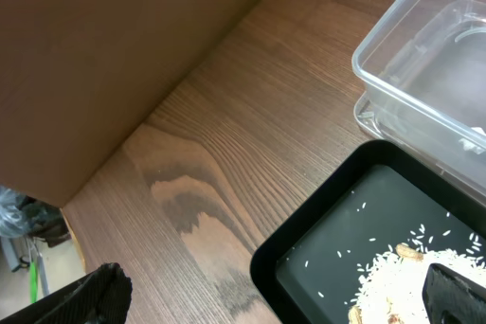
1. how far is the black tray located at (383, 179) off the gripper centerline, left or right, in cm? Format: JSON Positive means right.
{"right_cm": 11.0}
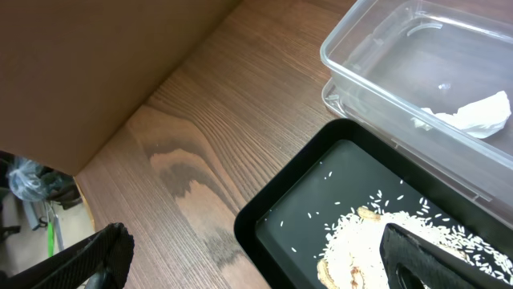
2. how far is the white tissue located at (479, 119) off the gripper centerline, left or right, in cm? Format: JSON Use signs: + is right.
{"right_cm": 21.6}
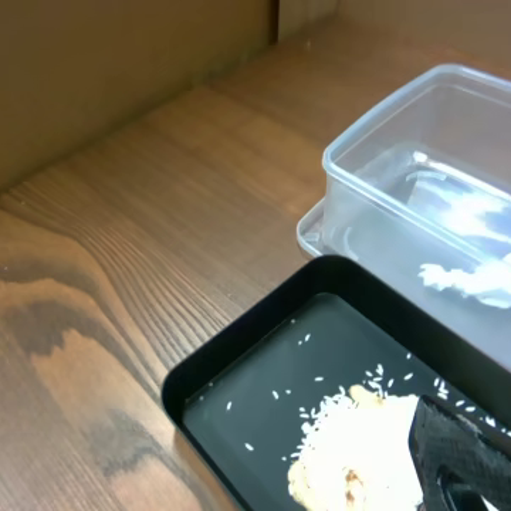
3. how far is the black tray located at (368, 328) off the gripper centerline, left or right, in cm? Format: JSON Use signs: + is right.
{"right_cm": 14.3}
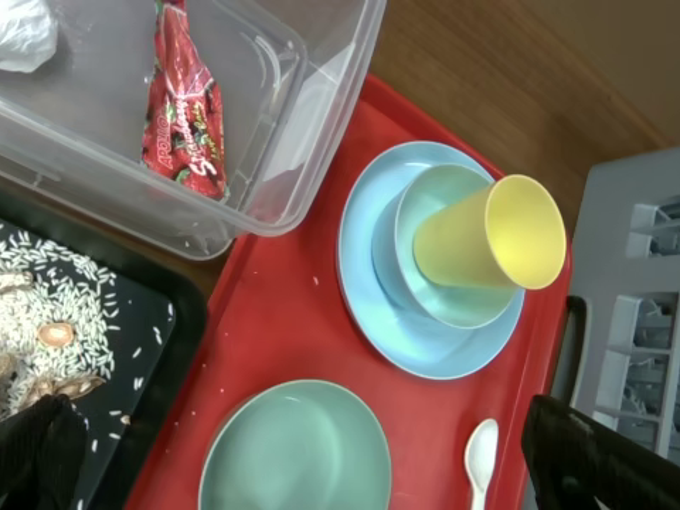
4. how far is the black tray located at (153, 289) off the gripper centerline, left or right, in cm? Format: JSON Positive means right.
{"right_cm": -9.3}
